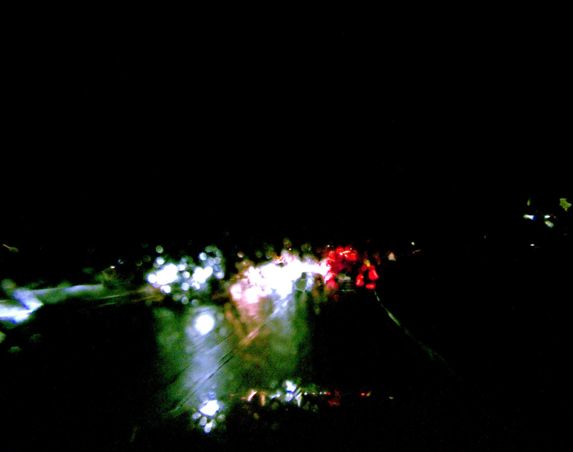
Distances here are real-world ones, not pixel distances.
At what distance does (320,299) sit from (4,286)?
988cm

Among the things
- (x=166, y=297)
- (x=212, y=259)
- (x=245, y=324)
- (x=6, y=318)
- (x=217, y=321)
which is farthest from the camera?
(x=212, y=259)

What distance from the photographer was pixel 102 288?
12333 mm

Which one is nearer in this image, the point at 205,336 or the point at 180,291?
the point at 205,336

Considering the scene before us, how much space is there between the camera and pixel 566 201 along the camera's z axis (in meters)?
10.3

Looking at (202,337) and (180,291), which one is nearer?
(202,337)

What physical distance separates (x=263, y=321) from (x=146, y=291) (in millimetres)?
8572

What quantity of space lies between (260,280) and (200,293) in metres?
10.9

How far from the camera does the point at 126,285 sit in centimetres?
1385

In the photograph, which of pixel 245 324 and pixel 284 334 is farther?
pixel 245 324

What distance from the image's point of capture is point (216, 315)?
10.0 m

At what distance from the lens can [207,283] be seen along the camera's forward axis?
14.7m

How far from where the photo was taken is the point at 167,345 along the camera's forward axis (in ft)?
20.5

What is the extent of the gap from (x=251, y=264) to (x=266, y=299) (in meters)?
11.2

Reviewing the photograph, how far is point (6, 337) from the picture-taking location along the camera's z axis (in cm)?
594

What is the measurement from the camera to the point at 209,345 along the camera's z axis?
6.28 metres

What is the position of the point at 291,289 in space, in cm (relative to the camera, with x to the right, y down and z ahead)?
(33, 395, 2058)

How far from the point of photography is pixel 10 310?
602cm

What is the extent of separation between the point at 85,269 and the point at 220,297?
64395 mm

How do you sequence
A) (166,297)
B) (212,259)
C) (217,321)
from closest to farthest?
(217,321) < (166,297) < (212,259)

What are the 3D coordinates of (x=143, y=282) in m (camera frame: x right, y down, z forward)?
(-6.21, 2.49, 14.94)

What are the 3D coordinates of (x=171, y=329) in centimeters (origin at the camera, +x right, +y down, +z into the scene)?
(-268, 241, 784)

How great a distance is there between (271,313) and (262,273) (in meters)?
15.2
